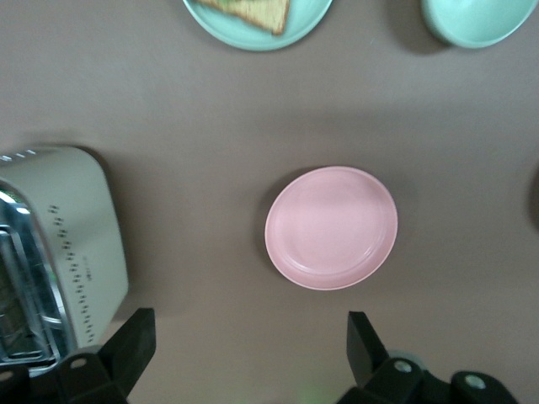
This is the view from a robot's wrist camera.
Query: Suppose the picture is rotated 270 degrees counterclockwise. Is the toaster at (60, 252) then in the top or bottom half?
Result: Top.
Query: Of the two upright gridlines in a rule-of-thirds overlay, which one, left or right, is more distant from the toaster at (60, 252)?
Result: Right.
